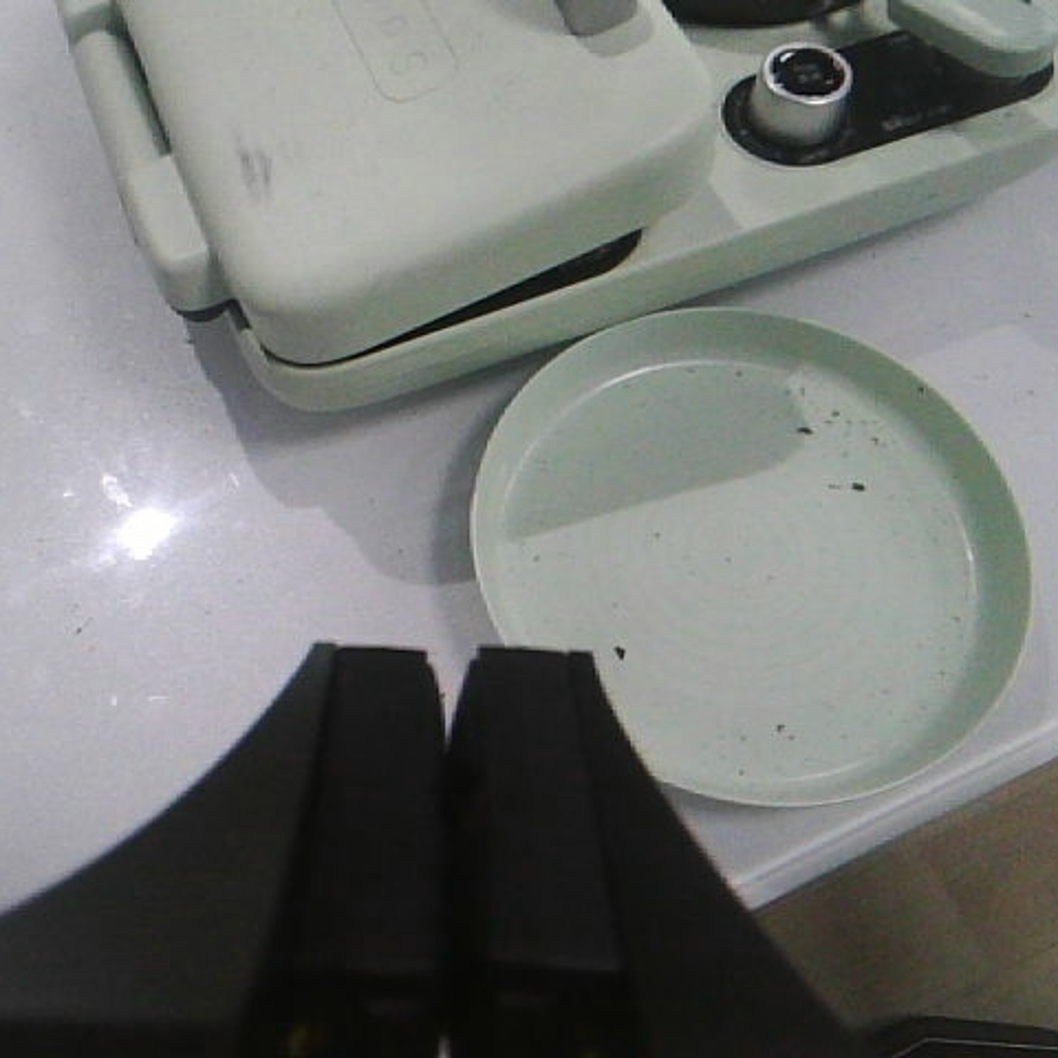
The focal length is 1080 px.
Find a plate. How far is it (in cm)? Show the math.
Pixel: (728, 501)
Endpoints: (550, 364), (967, 734)
Span in pixels = √((967 − 550)² + (734 − 364)²) = 557 px
True span ≈ 18.6 cm
Distance from the camera = focal length × true span / span in pixels = 1080 × 18.6 / 557 = 36.1 cm
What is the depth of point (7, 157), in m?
0.489
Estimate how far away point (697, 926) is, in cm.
7.6
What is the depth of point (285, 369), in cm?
35.8
